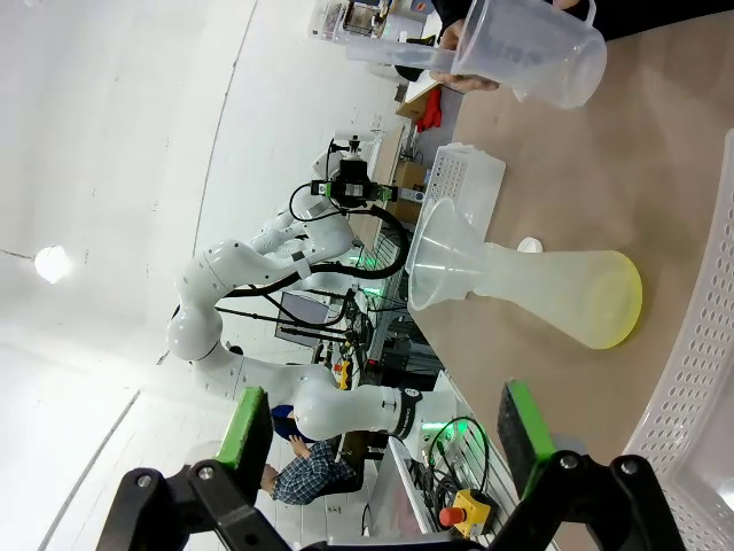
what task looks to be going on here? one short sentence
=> Someone seems to be pouring, or about to pour, from a pitcher into a flask through a funnel.
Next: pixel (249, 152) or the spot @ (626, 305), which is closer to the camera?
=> The spot @ (626, 305).
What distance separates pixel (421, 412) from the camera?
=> About 0.95 metres.
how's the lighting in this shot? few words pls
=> Bright, with a washed-out white background
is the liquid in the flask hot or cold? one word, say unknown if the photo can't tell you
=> Unknown
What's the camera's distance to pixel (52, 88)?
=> About 3.07 metres.
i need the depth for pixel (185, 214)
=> About 4.00 metres.
